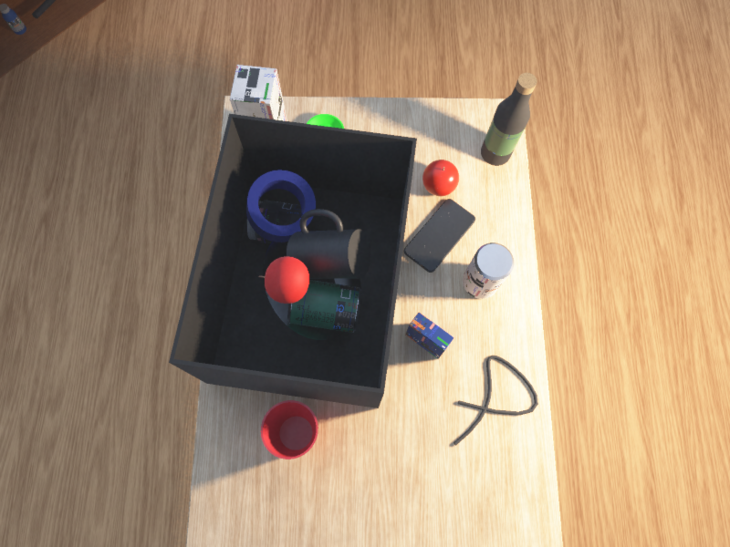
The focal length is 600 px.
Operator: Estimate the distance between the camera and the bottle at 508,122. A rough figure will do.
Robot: Approx. 104 centimeters
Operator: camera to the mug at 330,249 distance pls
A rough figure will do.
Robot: Approx. 89 centimeters
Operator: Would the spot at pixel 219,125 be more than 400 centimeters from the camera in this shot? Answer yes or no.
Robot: No
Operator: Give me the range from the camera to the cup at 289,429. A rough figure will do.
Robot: Approx. 101 centimeters
